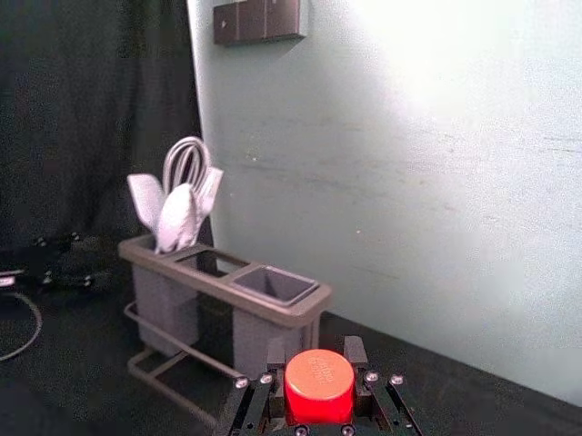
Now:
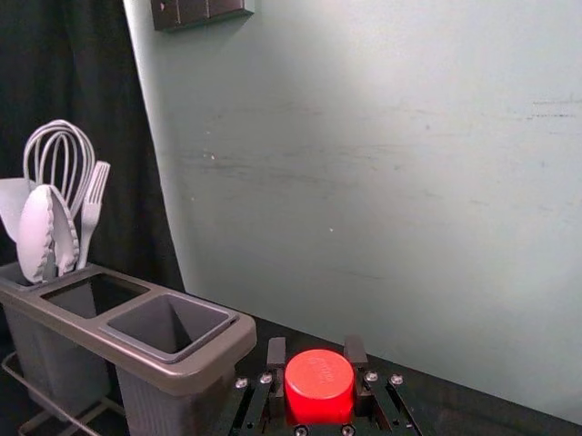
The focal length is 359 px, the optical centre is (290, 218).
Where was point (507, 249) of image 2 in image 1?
[513, 261]
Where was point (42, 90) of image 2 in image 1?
[114, 91]
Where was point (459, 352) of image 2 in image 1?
[463, 349]
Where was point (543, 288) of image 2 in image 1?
[542, 297]
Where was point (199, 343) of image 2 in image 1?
[300, 297]
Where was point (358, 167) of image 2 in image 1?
[387, 179]
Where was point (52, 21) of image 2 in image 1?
[128, 32]
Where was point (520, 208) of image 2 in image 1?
[527, 226]
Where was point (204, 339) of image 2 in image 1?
[302, 295]
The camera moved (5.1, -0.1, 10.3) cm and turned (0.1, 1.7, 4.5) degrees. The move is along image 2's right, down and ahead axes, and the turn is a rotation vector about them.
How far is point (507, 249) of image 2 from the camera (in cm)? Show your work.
In image 1: (513, 261)
Lens distortion: small
Without the rotation = (513, 261) rotated by (-0.1, -1.7, -4.5) degrees = (501, 244)
Shift in x = 501 - 507 = -6 px, too small to triangulate
Depth by eye ~ 59.1 cm
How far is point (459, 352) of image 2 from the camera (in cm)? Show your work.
In image 1: (463, 349)
Lens distortion: small
Without the rotation = (463, 349) rotated by (-0.1, -1.7, -4.5) degrees = (460, 334)
Shift in y = 334 - 352 = -18 px
Pixels from centre = 334 - 218 = 116 px
Depth = (focal length * move down - pixels from centre * move ahead) / shift = (359 * (-0.1) - 116 * 10.3) / (-18) = (-35.9 - 1194.8) / (-18) = -1230.7 / (-18) = 68.4 cm
